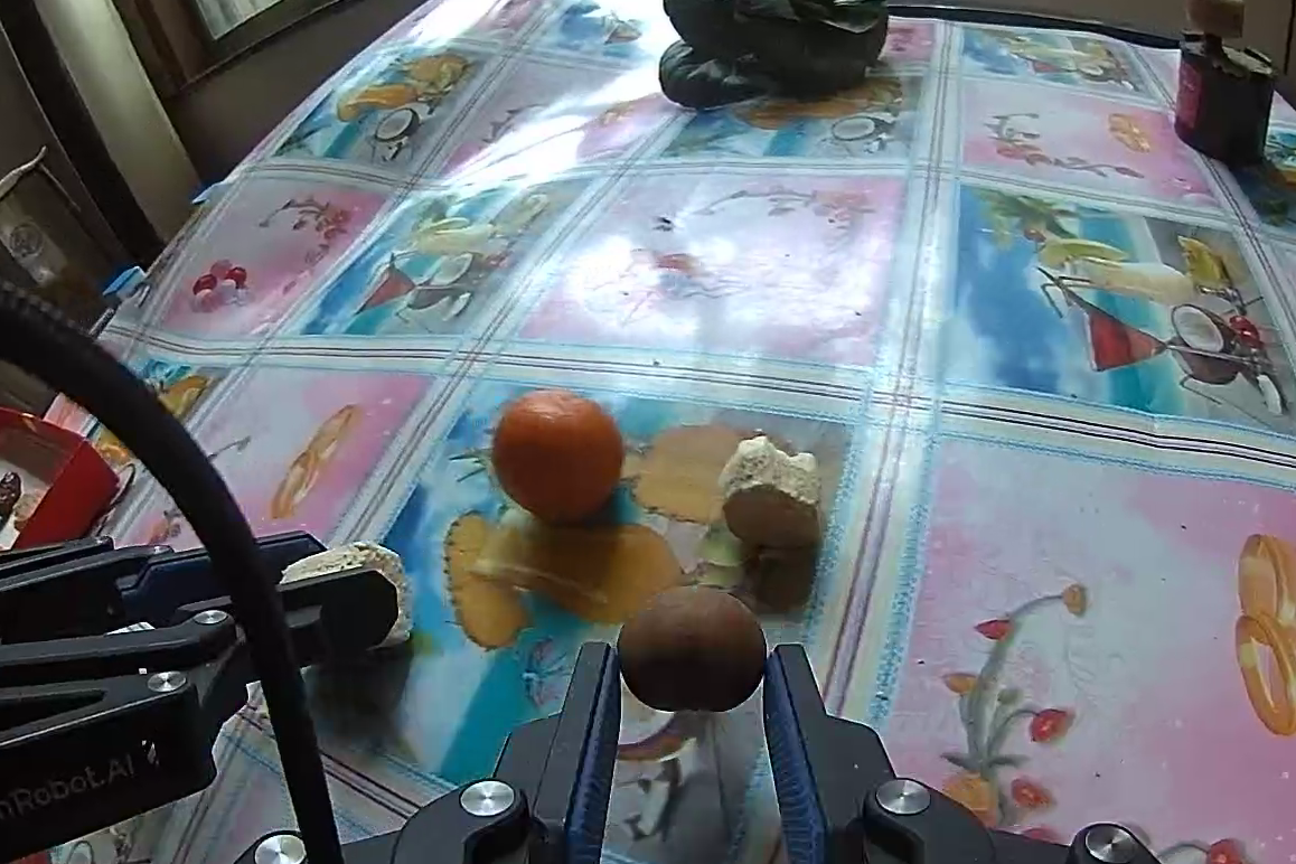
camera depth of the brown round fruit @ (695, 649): 116 millimetres
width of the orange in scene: 34 millimetres
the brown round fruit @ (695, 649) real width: 26 millimetres
